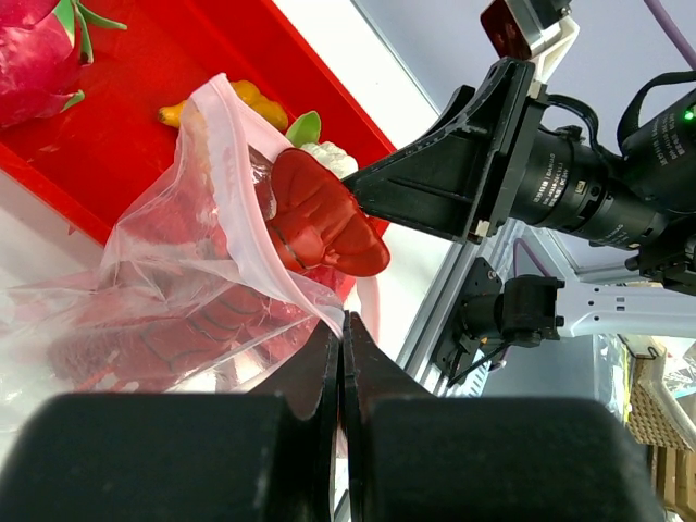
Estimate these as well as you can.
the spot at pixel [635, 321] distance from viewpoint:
463 mm
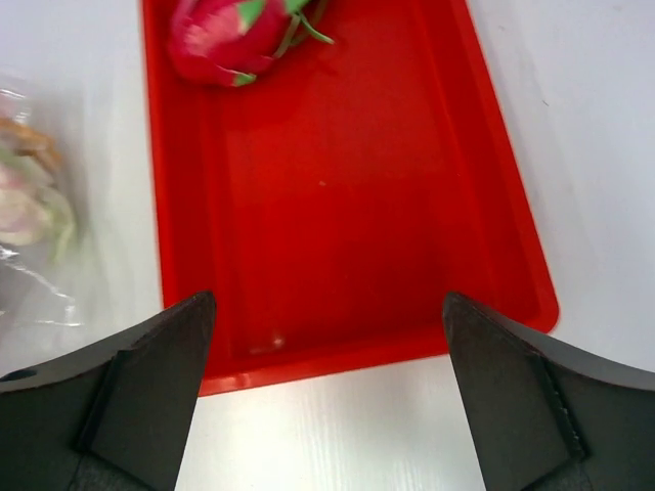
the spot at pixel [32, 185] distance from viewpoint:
385 mm
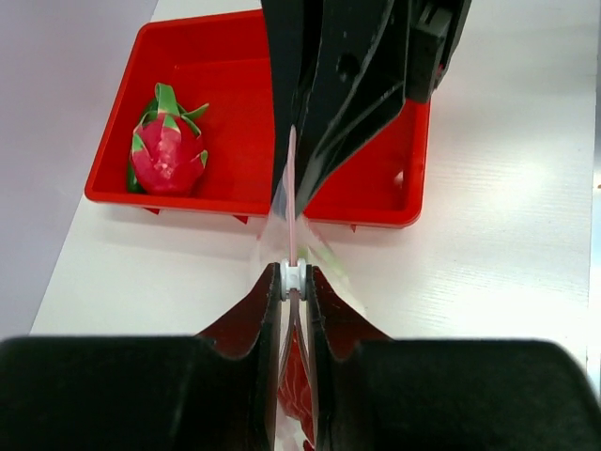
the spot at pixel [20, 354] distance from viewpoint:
33 mm
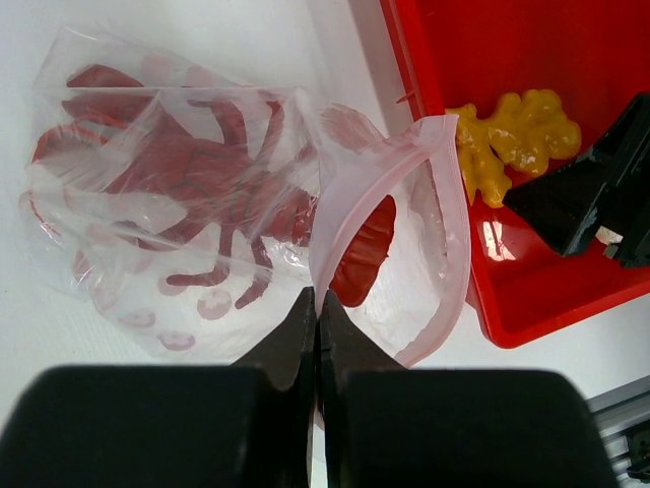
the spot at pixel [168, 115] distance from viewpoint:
328 mm
